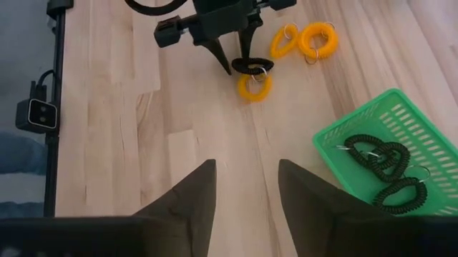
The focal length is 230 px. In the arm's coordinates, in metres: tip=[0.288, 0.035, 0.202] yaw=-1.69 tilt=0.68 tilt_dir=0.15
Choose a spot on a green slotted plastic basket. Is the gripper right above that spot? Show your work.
Green slotted plastic basket: pixel (388, 118)
Spot straight below the gripper: (268, 188)
Error right in the picture ≈ 0.153 m
Error up in the picture ≈ 0.082 m
Picture right, in the arm's axes = (cos(yaw), sin(yaw)) = (cos(-1.69), sin(-1.69)) = (-0.119, -0.993)
Picture up, in the arm's axes = (-sin(yaw), cos(yaw)) = (0.993, -0.119)
Move = error right × picture right + error up × picture up = 0.153 × (-0.119, -0.993) + 0.082 × (0.993, -0.119) = (0.063, -0.162) m
Goal = tip + move = (0.288, 0.035) + (0.063, -0.162) = (0.351, -0.127) m
Distance to move = √(0.063² + (-0.162)²) = 0.174 m
Lined up (within 0.02 m)? 0.174 ≥ 0.02, so no
